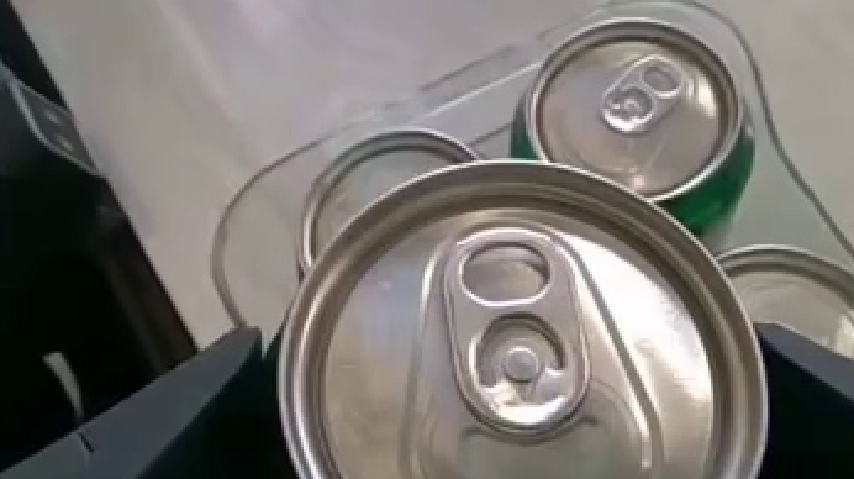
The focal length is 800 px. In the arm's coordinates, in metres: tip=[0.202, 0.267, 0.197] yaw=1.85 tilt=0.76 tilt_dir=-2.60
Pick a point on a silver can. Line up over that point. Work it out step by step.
Silver can: at (524, 393)
Where the gripper would land: (508, 362)
Error right in the image: about 0.004 m
Error up in the image: about -0.007 m
Image right, in the arm's axes = (cos(yaw), sin(yaw)) = (cos(1.85), sin(1.85)) = (-0.276, 0.961)
Image up, in the arm's axes = (-sin(yaw), cos(yaw)) = (-0.961, -0.276)
Move = error right * image right + error up * image up = 0.004 * (-0.276, 0.961) + (-0.007) * (-0.961, -0.276) = (0.006, 0.006) m
Target = tip + move = (0.202, 0.267) + (0.006, 0.006) = (0.208, 0.273) m
Length of the move = sqrt(0.006^2 + 0.006^2) = 0.008 m
Lined up to begin with (within 0.02 m)? 0.008 < 0.02, so yes
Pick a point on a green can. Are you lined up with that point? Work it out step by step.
Green can: at (633, 114)
Where the gripper would land: (508, 362)
Error right in the image: about 0.022 m
Error up in the image: about 0.081 m
Image right, in the arm's axes = (cos(yaw), sin(yaw)) = (cos(1.85), sin(1.85)) = (-0.276, 0.961)
Image up, in the arm's axes = (-sin(yaw), cos(yaw)) = (-0.961, -0.276)
Move = error right * image right + error up * image up = 0.022 * (-0.276, 0.961) + 0.081 * (-0.961, -0.276) = (-0.084, -0.001) m
Target = tip + move = (0.202, 0.267) + (-0.084, -0.001) = (0.118, 0.266) m
Length of the move = sqrt((-0.084)^2 + (-0.001)^2) = 0.084 m
Lined up (within 0.02 m)? 0.084 >= 0.02, so no
